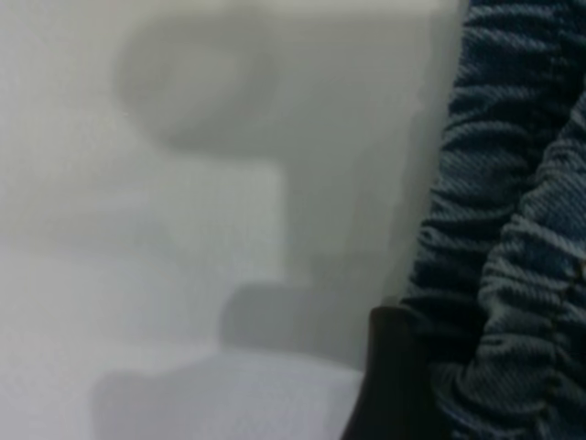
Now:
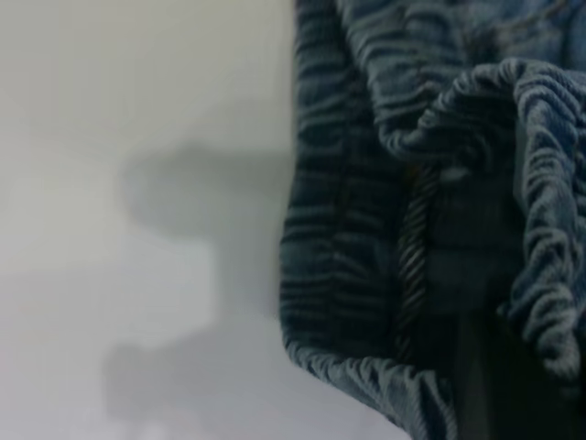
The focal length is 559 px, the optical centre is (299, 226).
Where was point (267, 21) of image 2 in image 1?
out of view
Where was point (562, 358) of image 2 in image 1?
on the gripper
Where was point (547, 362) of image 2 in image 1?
on the gripper
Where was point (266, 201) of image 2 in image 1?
out of view
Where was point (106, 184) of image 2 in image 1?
out of view
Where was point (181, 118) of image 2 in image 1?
out of view
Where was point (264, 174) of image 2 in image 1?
out of view
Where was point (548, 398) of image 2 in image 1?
on the gripper
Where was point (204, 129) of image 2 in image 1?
out of view
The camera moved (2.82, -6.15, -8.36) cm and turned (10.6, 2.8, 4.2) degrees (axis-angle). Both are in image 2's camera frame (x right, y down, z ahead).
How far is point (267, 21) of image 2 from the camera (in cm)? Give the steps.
Same point in image 1: out of view, so can't triangulate
Estimated depth ≈ 21.9 cm
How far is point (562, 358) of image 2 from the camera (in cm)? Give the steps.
Same point in image 1: it moves with the camera, so can't triangulate
Estimated depth ≈ 10.4 cm
